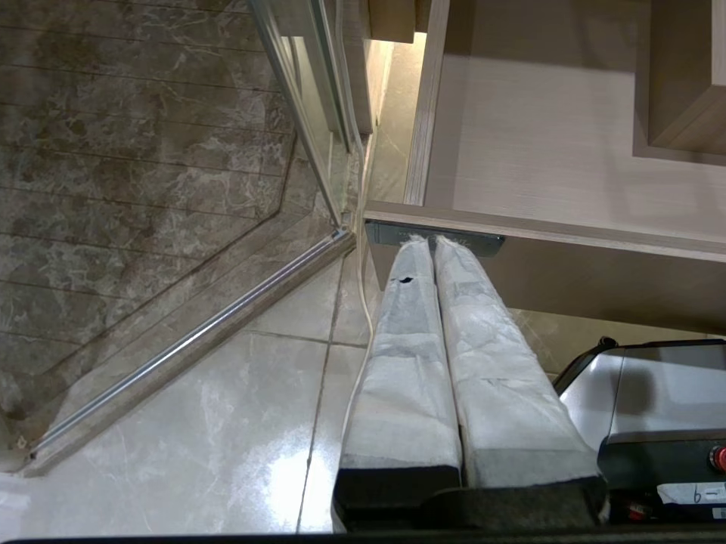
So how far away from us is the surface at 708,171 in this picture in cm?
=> 49.1
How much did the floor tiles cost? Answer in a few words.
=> Can't tell from the photo.
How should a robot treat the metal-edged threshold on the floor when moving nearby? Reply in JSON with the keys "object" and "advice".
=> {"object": "metal-edged threshold", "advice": "Approach slowly and avoid bumping or scraping the raised edge."}
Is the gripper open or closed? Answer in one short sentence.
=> The gripper looks closed or nearly closed, with its two wrapped fingers side by side.
